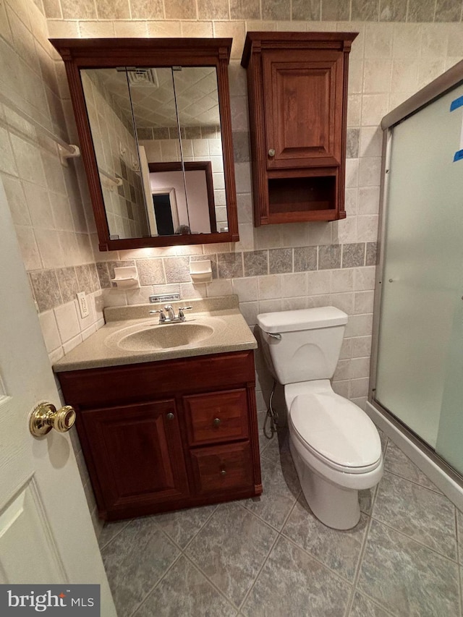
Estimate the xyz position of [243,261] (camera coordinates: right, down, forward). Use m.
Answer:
(0.07, -0.26, 1.38)

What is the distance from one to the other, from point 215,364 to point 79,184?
3.57 feet

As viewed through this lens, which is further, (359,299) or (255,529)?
(359,299)

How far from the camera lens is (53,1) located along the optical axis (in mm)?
1055

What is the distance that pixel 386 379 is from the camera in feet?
5.08

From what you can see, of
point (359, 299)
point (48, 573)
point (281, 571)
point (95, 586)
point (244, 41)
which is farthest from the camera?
point (359, 299)

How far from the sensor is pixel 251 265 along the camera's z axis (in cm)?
139

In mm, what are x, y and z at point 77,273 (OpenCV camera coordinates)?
(-694, -156, 1131)

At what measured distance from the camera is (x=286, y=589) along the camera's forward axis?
2.96ft

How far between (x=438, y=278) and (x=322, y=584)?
1.32 m

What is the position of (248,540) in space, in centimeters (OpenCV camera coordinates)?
(7, 98, 106)

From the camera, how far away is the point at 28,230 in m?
0.87

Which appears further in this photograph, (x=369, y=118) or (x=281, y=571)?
(x=369, y=118)

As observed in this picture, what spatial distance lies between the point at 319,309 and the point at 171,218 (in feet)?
2.98

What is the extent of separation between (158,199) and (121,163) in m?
0.22

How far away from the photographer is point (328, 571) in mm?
941

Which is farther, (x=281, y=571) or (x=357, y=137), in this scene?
(x=357, y=137)

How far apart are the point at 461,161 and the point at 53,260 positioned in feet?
5.45

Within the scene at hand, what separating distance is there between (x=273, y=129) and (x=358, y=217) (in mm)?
673

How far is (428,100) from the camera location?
1.08 meters

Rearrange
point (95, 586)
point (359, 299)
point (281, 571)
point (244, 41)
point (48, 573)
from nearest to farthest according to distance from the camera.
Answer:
1. point (48, 573)
2. point (95, 586)
3. point (281, 571)
4. point (244, 41)
5. point (359, 299)

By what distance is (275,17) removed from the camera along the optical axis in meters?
1.15

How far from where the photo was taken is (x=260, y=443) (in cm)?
158
